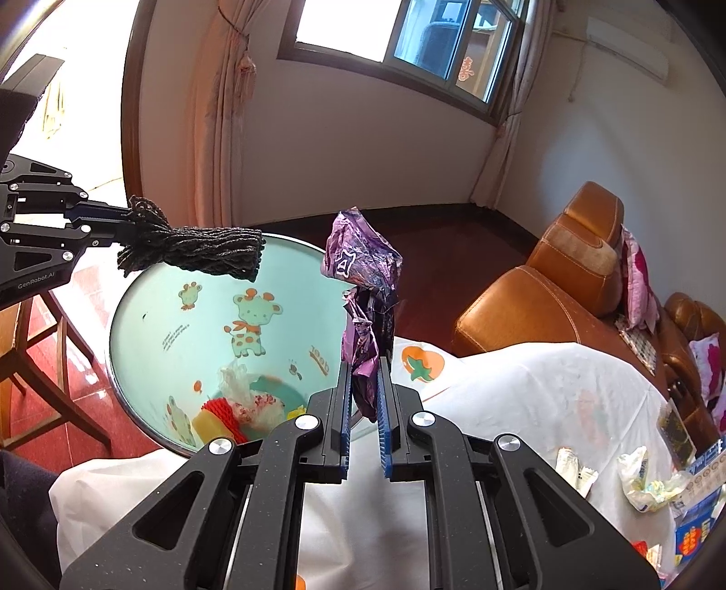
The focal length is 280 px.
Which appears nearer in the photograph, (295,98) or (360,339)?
(360,339)

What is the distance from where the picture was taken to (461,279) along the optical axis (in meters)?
1.523

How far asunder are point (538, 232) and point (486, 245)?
0.694 metres

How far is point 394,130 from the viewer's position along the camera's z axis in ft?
4.316

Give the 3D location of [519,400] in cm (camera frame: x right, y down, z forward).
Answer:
(11.4, 7.4, 16.7)

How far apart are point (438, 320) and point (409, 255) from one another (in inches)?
20.07

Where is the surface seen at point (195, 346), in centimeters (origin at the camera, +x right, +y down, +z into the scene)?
(-19.3, 5.8, 28.7)

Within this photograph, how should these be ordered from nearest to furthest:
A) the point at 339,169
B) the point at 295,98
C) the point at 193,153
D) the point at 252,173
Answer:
the point at 193,153
the point at 295,98
the point at 252,173
the point at 339,169

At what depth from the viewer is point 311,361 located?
34.1 cm

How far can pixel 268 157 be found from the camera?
3.345 feet

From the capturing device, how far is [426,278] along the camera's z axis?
145.1 centimetres

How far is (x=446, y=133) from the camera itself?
154.9 centimetres

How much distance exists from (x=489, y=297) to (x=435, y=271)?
0.783 meters

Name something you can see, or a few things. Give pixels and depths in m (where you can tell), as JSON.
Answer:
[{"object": "bin", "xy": [150, 327], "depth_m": 0.206}, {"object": "orange-brown leather sofa", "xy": [544, 285], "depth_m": 0.808}, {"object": "crumpled purple foil wrapper", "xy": [363, 272], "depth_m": 0.161}, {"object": "white cloth", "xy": [521, 400], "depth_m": 0.168}, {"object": "window", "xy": [435, 41]}]

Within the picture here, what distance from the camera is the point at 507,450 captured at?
0.060 m

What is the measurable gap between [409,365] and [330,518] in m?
0.409

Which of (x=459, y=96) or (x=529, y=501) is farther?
(x=459, y=96)

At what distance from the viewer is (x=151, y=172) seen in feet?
2.353
